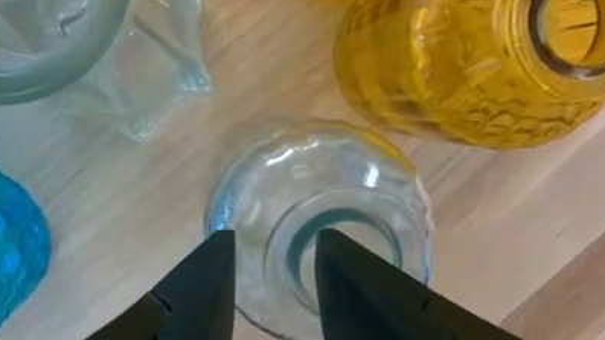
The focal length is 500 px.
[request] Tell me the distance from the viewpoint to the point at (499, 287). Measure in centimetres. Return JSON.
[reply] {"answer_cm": 27.5}
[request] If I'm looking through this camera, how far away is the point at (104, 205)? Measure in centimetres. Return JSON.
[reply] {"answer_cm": 18.7}
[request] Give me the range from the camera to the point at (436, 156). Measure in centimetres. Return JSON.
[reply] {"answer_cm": 25.9}
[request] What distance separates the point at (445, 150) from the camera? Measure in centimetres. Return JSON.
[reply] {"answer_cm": 25.9}
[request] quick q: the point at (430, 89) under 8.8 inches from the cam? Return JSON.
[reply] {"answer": true}
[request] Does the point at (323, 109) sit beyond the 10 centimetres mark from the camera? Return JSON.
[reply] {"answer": true}
